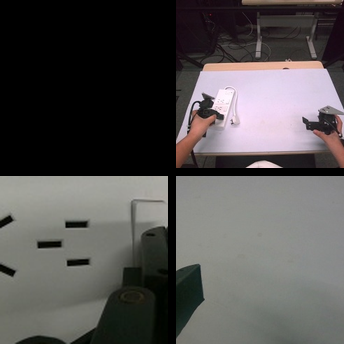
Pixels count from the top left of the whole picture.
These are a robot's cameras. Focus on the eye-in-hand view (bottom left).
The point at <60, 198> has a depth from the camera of 10 cm.
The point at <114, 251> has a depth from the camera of 10 cm.
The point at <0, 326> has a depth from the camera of 10 cm.
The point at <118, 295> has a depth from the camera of 7 cm.
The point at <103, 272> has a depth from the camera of 10 cm.
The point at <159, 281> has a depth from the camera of 7 cm.
